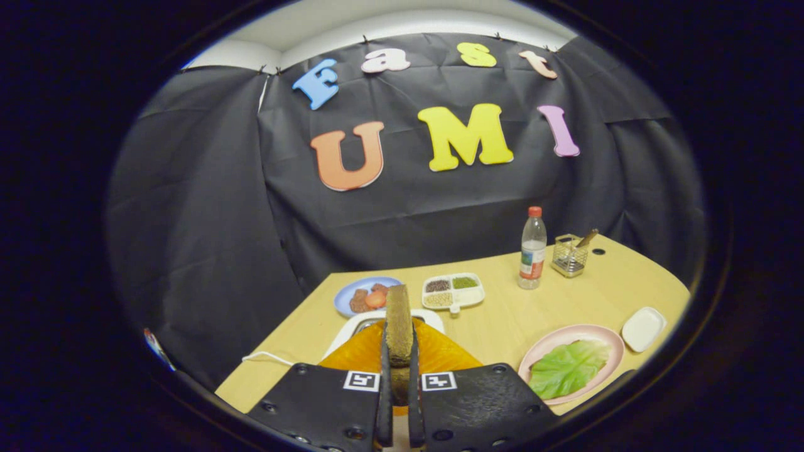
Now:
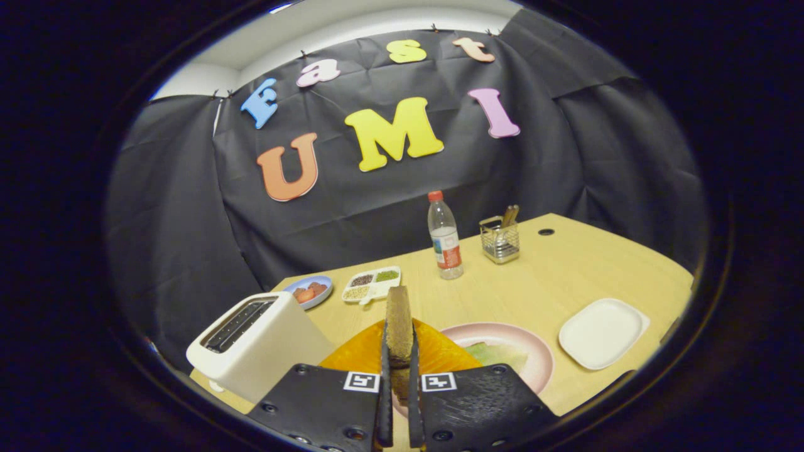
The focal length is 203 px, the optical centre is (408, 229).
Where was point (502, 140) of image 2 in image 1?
[564, 159]
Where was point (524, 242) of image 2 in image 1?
[581, 258]
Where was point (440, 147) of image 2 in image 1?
[510, 157]
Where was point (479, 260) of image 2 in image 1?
[549, 272]
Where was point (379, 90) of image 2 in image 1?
[453, 90]
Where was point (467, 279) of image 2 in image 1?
[542, 289]
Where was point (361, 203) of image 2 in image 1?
[429, 203]
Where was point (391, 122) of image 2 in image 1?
[465, 124]
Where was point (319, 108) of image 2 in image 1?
[387, 97]
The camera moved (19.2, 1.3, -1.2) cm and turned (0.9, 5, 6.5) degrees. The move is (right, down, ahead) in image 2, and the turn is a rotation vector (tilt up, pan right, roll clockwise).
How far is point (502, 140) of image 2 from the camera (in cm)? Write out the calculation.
In image 1: (564, 159)
Lens distortion: too large to triangulate
Depth by eye: about 75.8 cm
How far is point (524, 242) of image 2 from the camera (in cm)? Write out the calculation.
In image 1: (581, 258)
Lens distortion: too large to triangulate
Depth by eye: about 54.0 cm
